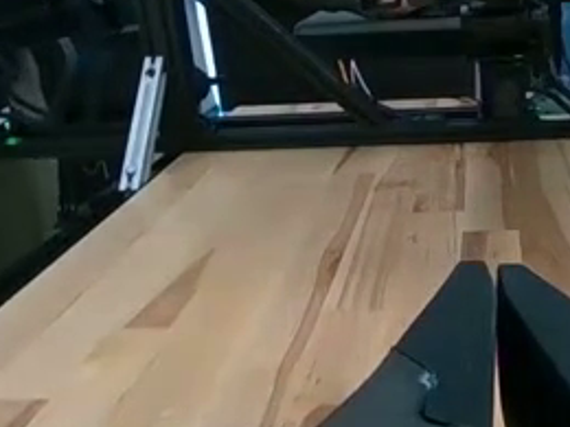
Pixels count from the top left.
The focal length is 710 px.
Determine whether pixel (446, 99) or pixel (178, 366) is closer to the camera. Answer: Depth-wise, of pixel (446, 99) and pixel (178, 366), the nearer is pixel (178, 366).
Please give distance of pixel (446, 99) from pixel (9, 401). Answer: The vector from pixel (446, 99) to pixel (9, 401) has a length of 21.5 in.
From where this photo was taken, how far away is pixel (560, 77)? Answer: Seen from the camera, pixel (560, 77) lies at a depth of 29.9 in.
